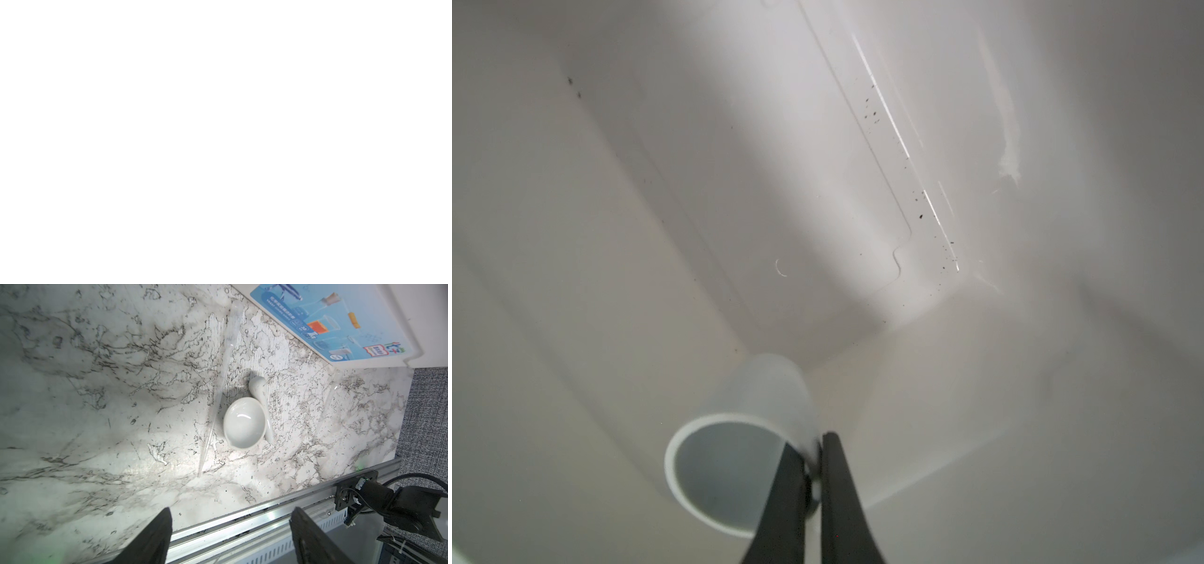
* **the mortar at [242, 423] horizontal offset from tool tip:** right: 2.0 centimeters
